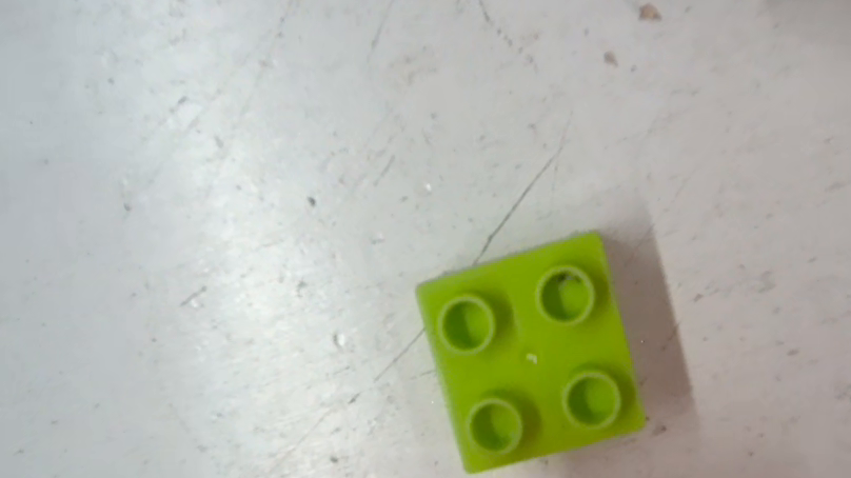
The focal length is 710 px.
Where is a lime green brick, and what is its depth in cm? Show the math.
Pixel: (527, 336)
Edge pixels: (506, 258), (560, 451)
Size in the image = sqrt((560 - 506)^2 + (451 - 258)^2) = 200 px
Physical size ≈ 3.4 cm
Distance = focal length * physical size / size in the image = 710 * 3.4 / 200 = 12.1 cm
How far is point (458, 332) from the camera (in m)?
0.13
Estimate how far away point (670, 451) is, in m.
0.14
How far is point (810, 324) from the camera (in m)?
0.13
